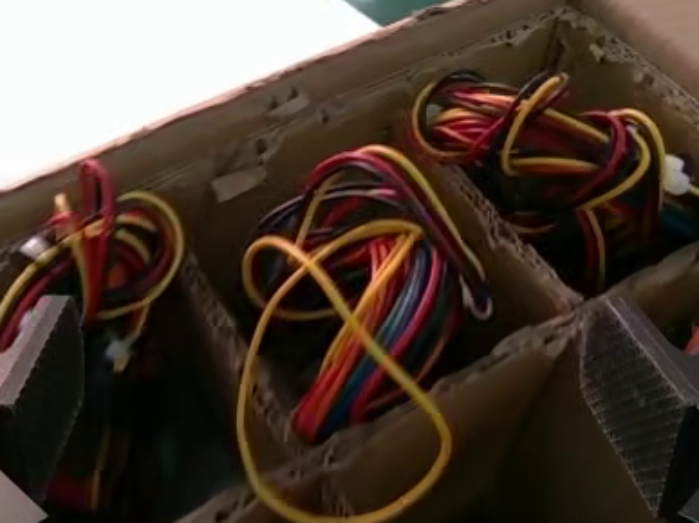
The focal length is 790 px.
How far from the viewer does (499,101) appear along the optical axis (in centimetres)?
23.0

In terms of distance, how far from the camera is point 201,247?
0.257 metres

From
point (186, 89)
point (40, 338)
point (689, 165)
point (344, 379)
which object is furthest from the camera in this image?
point (186, 89)

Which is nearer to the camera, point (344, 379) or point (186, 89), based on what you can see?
point (344, 379)

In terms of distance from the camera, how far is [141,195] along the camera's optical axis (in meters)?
0.233

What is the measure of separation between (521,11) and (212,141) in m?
0.113

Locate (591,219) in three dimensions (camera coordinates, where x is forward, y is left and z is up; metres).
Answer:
(0.227, -0.067, 0.012)

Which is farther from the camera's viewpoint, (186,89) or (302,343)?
(186,89)

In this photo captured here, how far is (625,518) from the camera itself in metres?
0.228

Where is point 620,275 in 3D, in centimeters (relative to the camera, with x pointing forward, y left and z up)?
(24.1, -7.9, -0.4)

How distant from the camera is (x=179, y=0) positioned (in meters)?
0.713

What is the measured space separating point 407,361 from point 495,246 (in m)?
0.062

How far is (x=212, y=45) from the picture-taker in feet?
2.211

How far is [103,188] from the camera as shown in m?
0.206

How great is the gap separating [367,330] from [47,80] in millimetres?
558

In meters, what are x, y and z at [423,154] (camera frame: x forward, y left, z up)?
(0.249, -0.022, 0.033)

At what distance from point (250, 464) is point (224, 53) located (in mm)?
536

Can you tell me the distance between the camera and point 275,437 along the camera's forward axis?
0.199 metres

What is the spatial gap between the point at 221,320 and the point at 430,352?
0.064 meters

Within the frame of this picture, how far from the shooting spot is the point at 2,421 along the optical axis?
0.351 ft

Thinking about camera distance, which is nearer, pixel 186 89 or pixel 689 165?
pixel 689 165

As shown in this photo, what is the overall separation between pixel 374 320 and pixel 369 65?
0.108 meters

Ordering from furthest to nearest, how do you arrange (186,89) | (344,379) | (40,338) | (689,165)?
(186,89)
(689,165)
(344,379)
(40,338)
